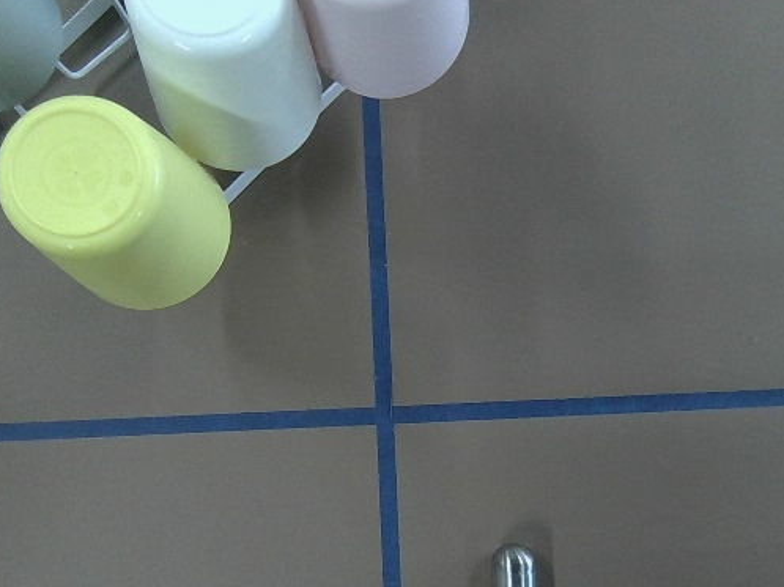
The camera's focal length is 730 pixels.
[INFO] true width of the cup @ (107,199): 59 mm
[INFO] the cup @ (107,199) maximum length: 96 mm
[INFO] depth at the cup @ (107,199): 251 mm
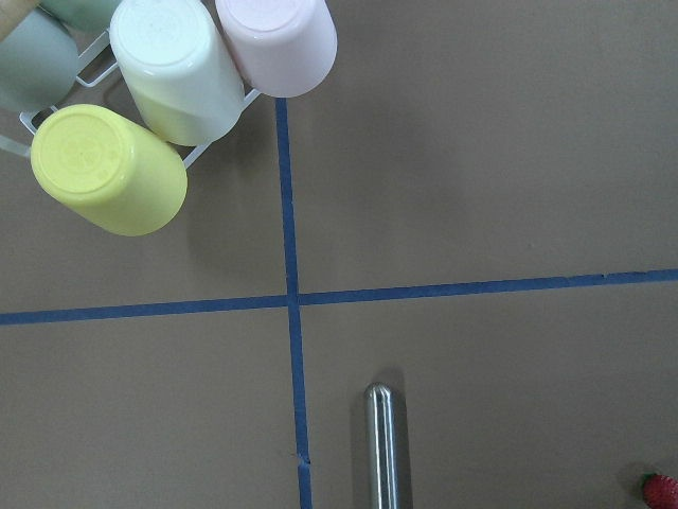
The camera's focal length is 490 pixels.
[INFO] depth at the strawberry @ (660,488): 393 mm
